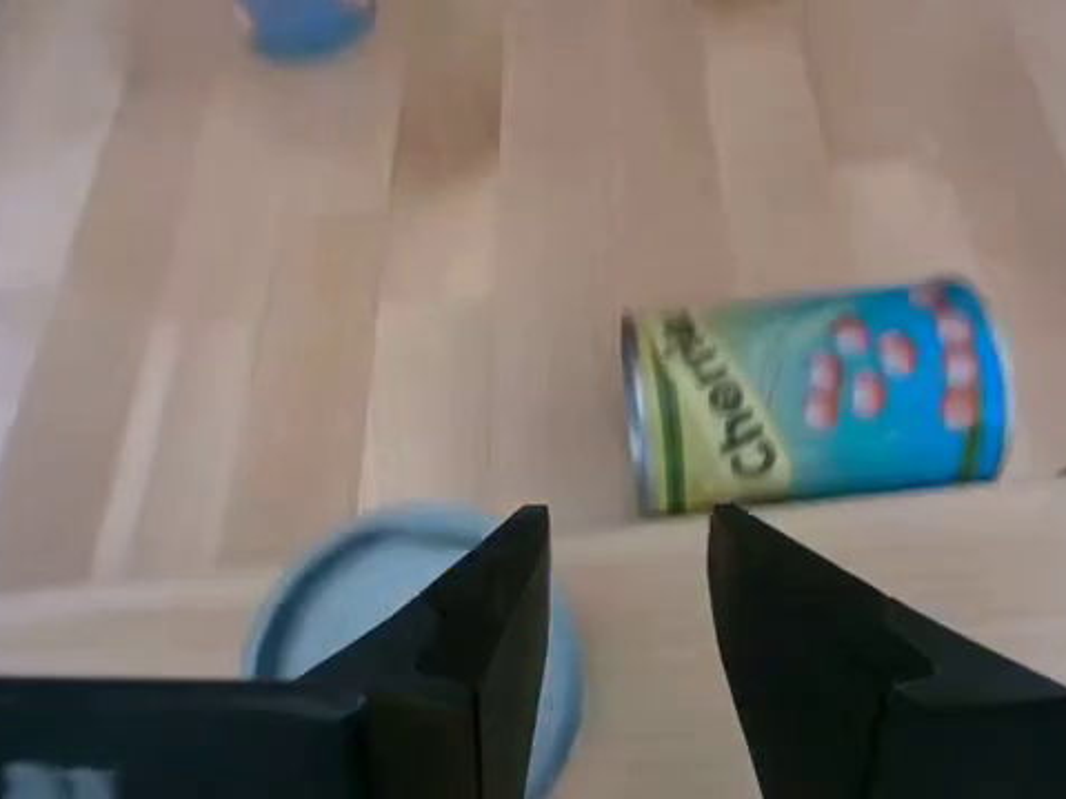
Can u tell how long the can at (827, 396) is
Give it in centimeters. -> About 10.0 cm, I think.
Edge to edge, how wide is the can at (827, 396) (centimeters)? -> Roughly 5.7 cm.
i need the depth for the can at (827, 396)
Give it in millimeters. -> Close to 189 mm.
